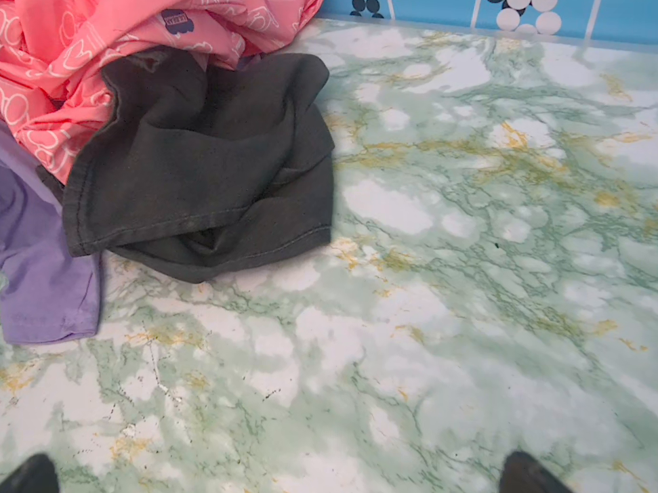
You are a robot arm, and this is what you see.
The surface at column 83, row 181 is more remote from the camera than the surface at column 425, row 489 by 7 centimeters.
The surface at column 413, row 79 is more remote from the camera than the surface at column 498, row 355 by 17 centimeters.
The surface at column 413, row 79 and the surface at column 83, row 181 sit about 35 centimeters from each other.
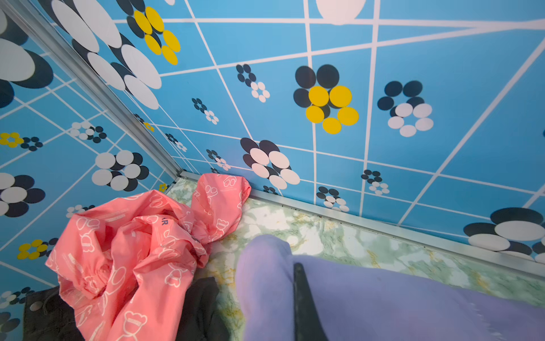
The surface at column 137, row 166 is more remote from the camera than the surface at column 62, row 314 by 22 centimeters.
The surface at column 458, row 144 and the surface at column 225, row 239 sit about 51 centimeters from each other.
